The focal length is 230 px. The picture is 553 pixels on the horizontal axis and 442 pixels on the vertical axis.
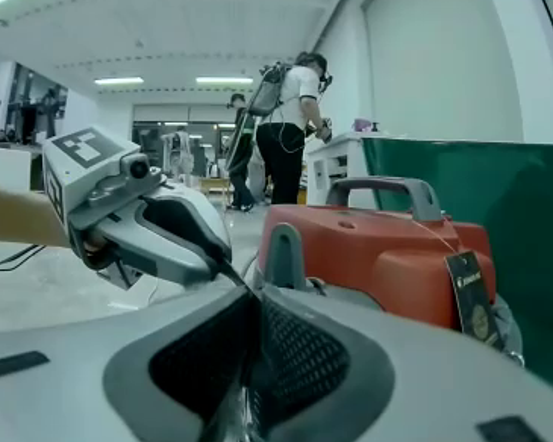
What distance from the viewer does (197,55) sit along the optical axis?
3.58 meters

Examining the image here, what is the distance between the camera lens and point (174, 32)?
9.007ft

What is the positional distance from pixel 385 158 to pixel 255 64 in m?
4.54

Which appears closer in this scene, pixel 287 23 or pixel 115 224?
pixel 115 224

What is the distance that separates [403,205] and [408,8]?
1.99 m

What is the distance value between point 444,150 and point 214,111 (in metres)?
5.05

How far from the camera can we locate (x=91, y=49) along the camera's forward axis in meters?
2.75

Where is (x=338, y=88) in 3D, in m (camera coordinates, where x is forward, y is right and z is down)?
(2.532, 0.817, -1.634)

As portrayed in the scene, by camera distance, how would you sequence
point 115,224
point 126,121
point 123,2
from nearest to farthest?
point 115,224
point 123,2
point 126,121

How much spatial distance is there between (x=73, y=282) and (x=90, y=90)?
5.75 meters

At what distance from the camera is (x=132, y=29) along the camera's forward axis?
2461 mm

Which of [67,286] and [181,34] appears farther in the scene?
[181,34]

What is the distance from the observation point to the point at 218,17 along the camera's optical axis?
8.140ft

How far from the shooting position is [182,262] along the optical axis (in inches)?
5.76

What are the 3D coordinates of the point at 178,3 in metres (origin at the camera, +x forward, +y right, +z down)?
(2.075, -1.327, -2.922)

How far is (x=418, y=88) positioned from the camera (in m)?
1.46

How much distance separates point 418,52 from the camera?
1359 millimetres

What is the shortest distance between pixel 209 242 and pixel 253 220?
2.34m

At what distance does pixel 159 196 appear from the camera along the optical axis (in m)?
0.20

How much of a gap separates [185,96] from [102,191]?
214.18 inches

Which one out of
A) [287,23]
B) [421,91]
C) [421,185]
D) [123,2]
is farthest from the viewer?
[287,23]

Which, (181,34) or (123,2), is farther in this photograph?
(181,34)

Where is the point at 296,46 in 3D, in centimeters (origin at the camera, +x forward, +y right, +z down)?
(338.0, 41.7, -312.4)
